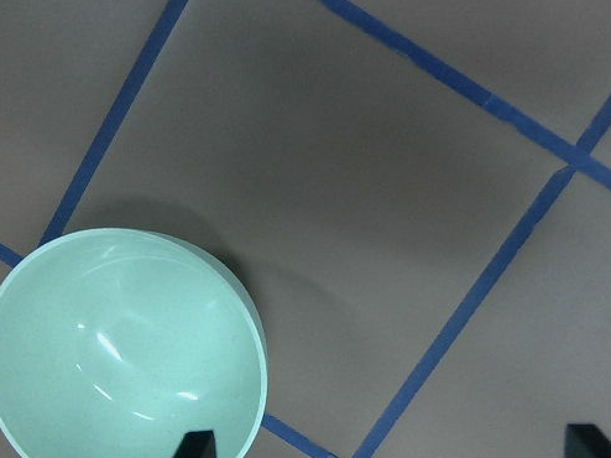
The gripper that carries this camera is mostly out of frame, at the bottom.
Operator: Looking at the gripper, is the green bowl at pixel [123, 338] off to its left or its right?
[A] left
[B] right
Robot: A
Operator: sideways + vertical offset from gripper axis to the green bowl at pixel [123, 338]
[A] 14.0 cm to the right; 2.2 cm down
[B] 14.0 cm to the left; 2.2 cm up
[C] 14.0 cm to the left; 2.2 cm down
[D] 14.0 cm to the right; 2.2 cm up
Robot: C
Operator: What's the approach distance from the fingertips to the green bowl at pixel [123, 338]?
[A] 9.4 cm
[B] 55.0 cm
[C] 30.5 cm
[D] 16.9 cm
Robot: D
